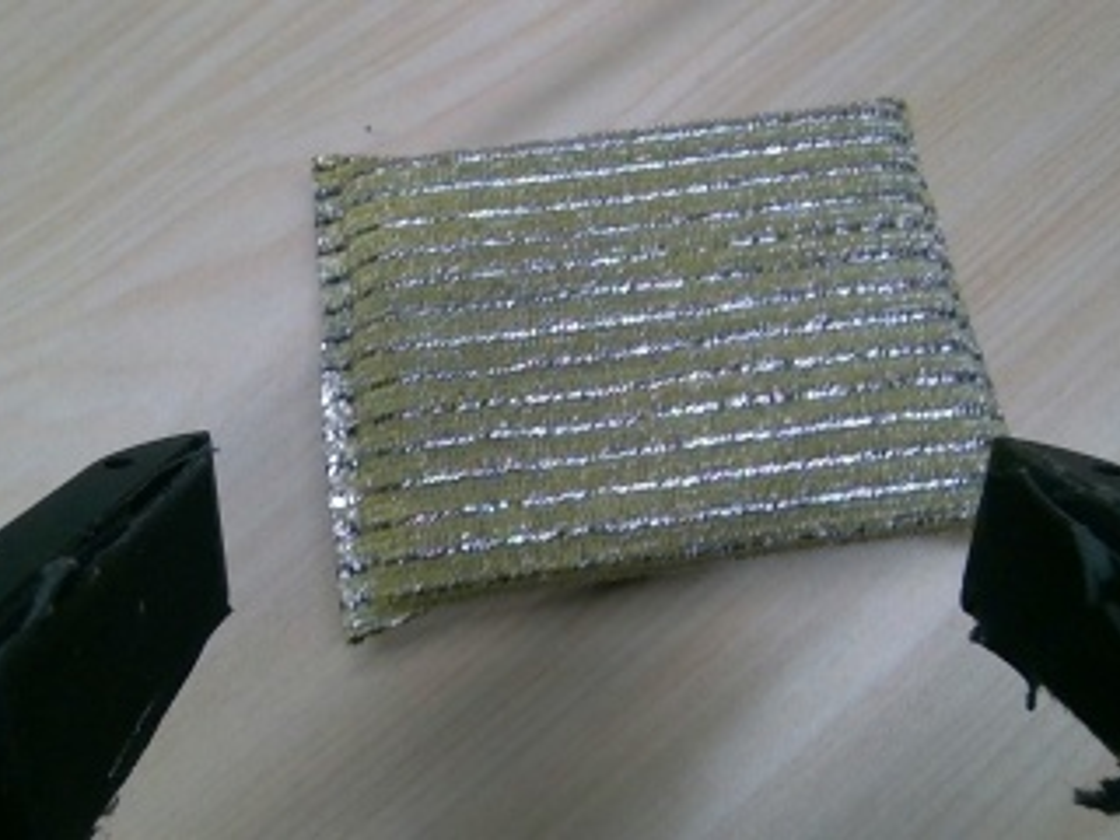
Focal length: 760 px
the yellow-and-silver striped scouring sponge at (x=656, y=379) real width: 9.0 centimetres
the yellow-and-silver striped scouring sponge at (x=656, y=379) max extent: 12.9 centimetres
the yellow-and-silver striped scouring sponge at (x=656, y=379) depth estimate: 14.4 centimetres
